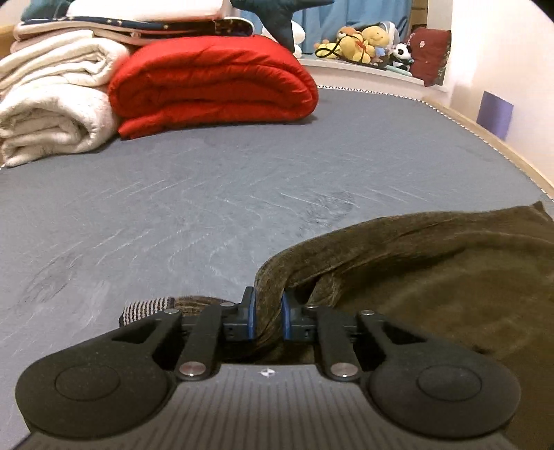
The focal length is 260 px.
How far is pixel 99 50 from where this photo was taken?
0.472 m

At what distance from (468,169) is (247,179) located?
62.3cm

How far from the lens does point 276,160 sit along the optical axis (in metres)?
0.526

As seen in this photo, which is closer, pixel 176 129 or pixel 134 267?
pixel 134 267

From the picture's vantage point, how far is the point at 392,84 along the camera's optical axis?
1.135m

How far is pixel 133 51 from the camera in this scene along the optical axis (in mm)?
560

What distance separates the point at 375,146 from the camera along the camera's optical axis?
1.991 feet

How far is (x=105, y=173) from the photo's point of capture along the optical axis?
1.630 feet

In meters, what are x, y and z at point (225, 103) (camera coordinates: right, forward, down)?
(-0.129, 0.641, -0.357)

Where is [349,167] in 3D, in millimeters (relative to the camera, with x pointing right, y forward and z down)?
(164, 517, -139)

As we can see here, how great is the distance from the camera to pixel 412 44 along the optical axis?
3.578 feet

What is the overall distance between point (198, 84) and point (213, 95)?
0.052m

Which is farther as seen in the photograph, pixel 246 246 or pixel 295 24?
pixel 295 24

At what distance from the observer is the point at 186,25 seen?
53.9 centimetres

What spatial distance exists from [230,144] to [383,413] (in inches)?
24.11

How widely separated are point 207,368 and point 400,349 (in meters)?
0.057

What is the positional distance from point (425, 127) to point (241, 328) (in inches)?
40.12

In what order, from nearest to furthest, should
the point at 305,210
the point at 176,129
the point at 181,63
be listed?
1. the point at 305,210
2. the point at 181,63
3. the point at 176,129

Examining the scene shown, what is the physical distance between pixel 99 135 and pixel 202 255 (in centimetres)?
55.3

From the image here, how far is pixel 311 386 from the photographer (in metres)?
0.055

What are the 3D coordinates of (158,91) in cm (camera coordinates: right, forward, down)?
(-30.9, 57.3, -38.2)

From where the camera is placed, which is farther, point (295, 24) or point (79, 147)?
point (295, 24)

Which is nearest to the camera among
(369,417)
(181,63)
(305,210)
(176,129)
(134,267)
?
(369,417)
